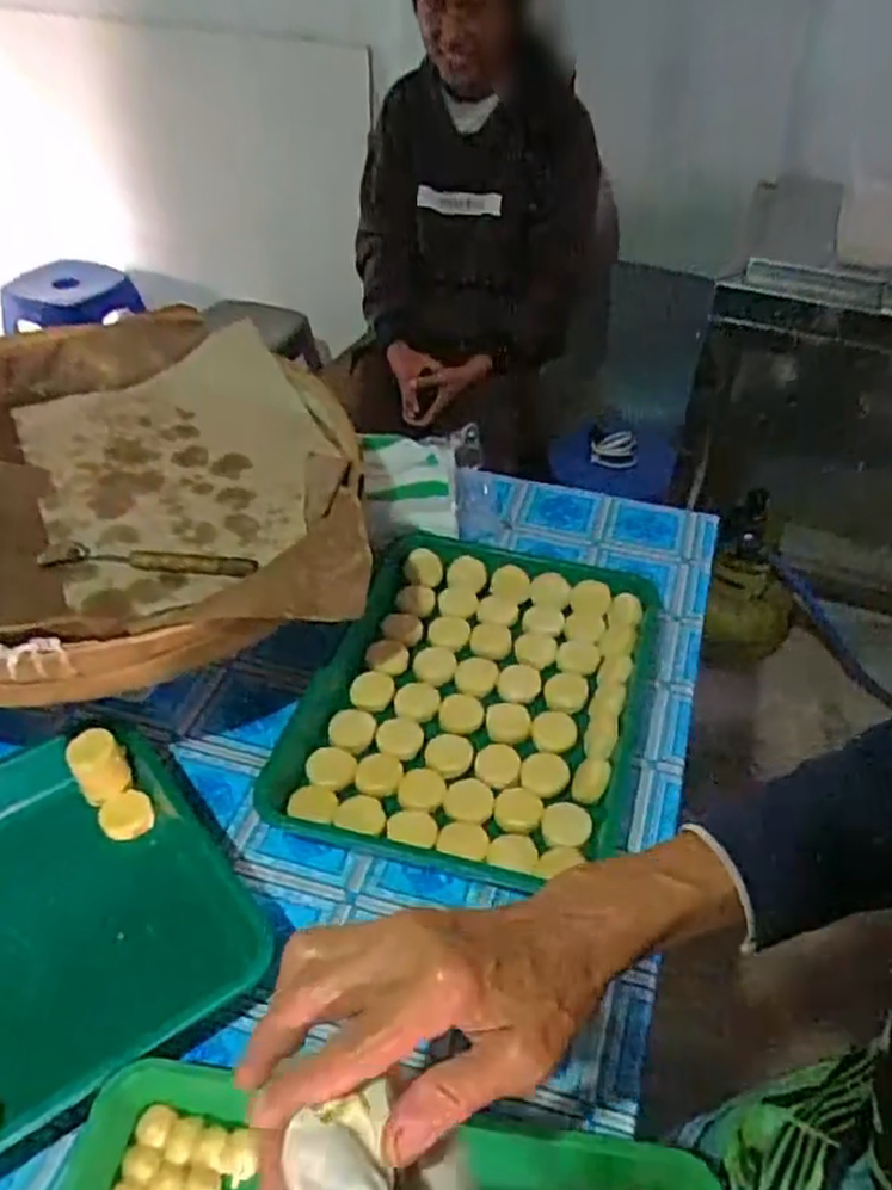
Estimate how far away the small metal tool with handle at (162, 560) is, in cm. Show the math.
Endpoints: (43, 555), (259, 566)
Physical size ≈ 18.0 cm
Size in pixels = √((259 − 43)² + (566 − 555)²) = 216 px
Focal length ≈ 860 px
Depth = focal length × physical size / size in pixels = 860 × 18.0 / 216 = 71.7 cm
